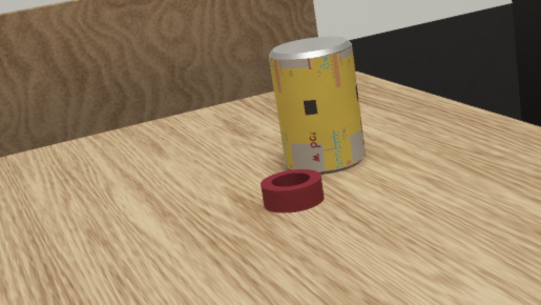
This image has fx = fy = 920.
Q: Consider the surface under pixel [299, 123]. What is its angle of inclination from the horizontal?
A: 90°
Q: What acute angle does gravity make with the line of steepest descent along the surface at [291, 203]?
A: 0°
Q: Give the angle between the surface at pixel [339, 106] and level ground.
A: 90°
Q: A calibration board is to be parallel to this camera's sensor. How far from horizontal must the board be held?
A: 73°
